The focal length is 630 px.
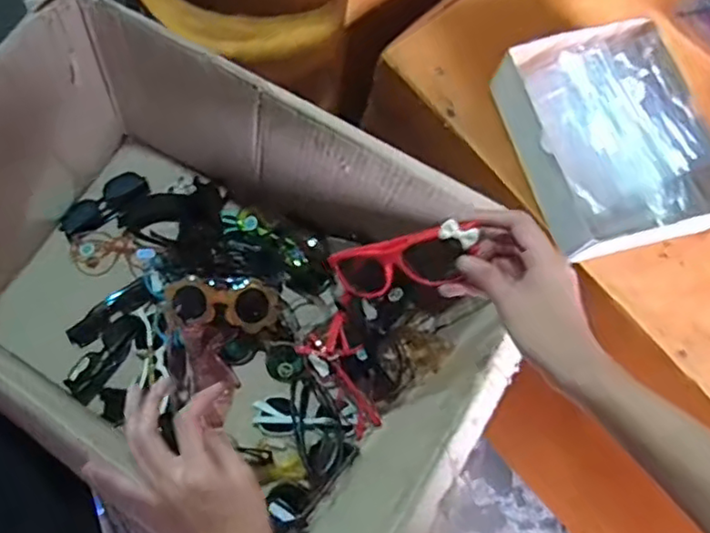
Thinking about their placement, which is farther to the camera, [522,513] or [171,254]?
[522,513]

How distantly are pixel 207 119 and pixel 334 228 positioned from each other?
0.629ft

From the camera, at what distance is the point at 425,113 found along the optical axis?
2.288 feet

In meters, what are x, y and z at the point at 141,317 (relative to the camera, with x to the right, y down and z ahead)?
(-0.261, 0.062, 0.722)

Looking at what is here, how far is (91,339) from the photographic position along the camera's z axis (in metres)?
0.70

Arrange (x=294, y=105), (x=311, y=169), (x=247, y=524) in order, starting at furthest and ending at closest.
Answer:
(x=311, y=169)
(x=294, y=105)
(x=247, y=524)

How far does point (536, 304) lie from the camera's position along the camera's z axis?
1.426ft

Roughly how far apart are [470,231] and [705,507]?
0.21 metres

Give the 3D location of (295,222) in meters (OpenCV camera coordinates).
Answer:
(-0.079, -0.052, 0.778)

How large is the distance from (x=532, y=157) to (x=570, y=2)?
0.22 m

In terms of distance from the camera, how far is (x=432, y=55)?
0.69 metres

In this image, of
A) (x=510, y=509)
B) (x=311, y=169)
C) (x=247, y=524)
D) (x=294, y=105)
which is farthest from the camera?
(x=510, y=509)

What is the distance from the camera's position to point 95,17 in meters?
0.62

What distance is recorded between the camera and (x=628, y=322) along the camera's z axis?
25.03 inches

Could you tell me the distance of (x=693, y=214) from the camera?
631 millimetres

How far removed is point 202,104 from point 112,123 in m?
0.20

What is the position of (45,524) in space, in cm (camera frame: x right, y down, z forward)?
(-32.4, 26.9, 59.0)

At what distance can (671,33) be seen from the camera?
75.7 centimetres

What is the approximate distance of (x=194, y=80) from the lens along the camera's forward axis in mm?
635

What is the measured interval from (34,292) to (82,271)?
6.4cm

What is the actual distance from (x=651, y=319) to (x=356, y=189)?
29.8 cm

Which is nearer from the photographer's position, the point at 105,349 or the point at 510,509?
the point at 105,349

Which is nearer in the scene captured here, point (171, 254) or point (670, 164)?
point (670, 164)
